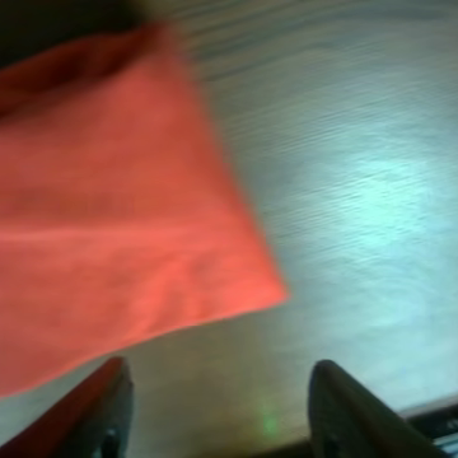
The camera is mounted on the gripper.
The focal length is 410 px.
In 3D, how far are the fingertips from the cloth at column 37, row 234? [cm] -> 9.6 centimetres
